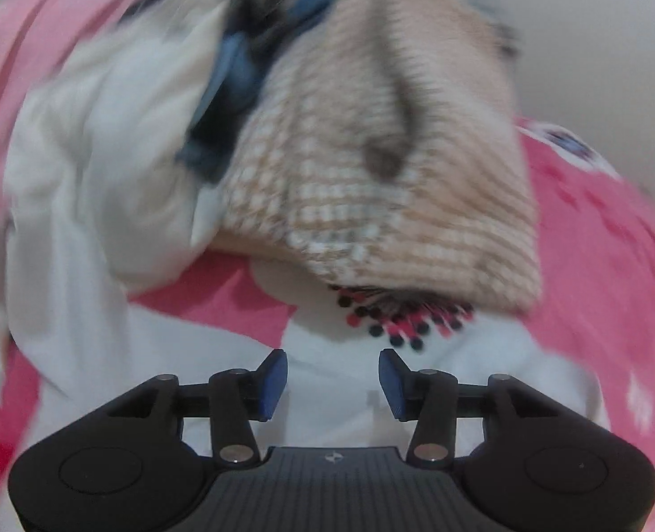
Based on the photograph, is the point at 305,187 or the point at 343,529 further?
the point at 305,187

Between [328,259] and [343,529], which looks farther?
[328,259]

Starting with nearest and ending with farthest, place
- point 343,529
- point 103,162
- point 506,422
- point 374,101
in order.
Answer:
point 343,529 < point 506,422 < point 103,162 < point 374,101

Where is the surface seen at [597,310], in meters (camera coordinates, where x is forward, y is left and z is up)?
(0.232, -0.248, -0.038)

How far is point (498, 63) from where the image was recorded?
0.801 feet

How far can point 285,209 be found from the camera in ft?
0.598

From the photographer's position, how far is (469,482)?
47 millimetres

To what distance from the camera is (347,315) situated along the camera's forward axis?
0.234 metres

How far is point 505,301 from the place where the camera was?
218mm

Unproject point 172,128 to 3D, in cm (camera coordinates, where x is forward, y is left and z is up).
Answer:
(16.0, 8.6, 7.7)

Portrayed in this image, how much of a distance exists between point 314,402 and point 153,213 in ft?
0.469

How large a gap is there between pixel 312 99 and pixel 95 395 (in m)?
0.226

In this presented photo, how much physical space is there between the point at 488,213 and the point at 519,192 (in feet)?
0.108

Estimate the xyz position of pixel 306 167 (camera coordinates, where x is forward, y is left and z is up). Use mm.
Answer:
(180, 12, 55)

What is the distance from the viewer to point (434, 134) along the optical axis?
0.529 feet

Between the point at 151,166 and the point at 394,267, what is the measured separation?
14.8cm

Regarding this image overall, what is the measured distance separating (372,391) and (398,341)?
0.048 metres

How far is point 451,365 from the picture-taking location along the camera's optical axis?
19.9 centimetres

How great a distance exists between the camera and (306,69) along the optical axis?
0.184 m

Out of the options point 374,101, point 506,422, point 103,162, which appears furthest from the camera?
point 374,101

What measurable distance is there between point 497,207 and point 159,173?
219 millimetres

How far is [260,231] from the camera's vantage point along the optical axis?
18.4 cm

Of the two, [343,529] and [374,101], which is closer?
[343,529]
